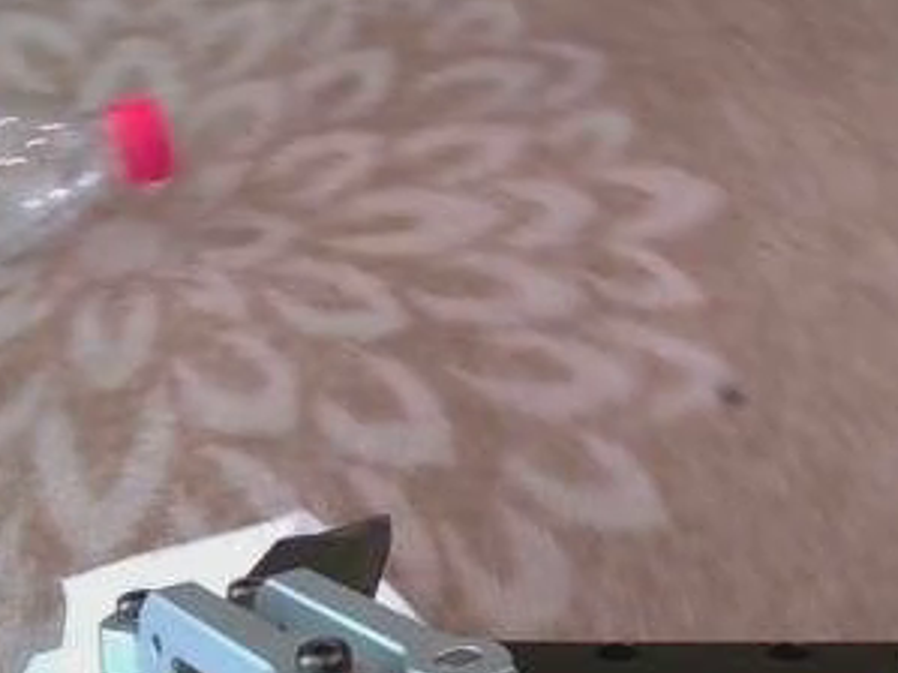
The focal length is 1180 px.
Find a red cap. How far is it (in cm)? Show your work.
Location: (139, 127)
Opposite edges: (129, 97), (153, 180)
Span in the image = sqrt((153 - 129)**2 + (180 - 97)**2) = 86 px
Real span ~ 3.1 cm
Depth = focal length * real span / span in the image = 1180 * 3.1 / 86 = 42.5 cm
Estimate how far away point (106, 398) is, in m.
0.390
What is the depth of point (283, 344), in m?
0.413
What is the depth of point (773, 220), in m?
0.479
